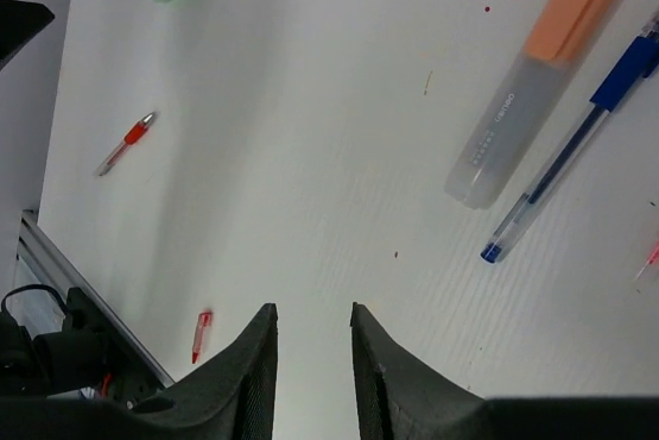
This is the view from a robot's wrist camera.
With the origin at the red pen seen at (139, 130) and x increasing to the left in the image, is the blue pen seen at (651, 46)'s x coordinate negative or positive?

Negative.

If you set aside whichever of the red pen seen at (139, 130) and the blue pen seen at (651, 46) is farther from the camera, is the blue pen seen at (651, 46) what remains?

Yes.

